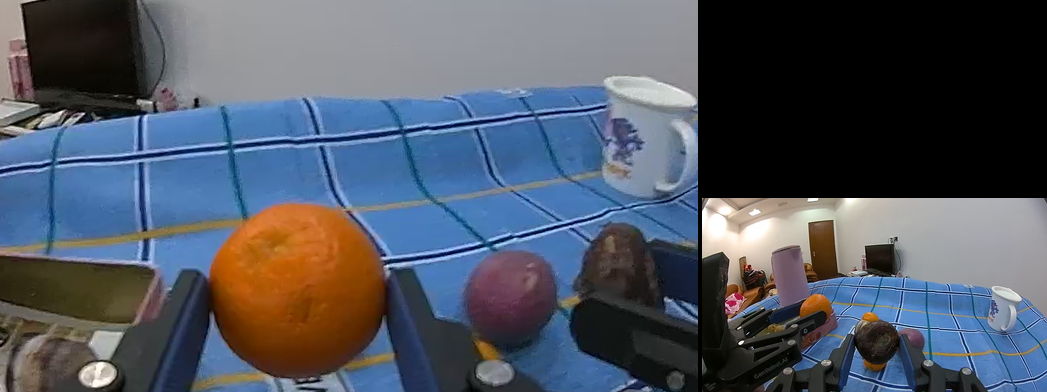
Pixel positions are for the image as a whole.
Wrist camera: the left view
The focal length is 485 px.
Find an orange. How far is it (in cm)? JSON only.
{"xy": [297, 288], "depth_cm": 10.7}
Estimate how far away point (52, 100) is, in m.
2.002
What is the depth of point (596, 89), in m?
0.508
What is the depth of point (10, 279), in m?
0.242
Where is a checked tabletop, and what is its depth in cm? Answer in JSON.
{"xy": [231, 165], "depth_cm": 40.1}
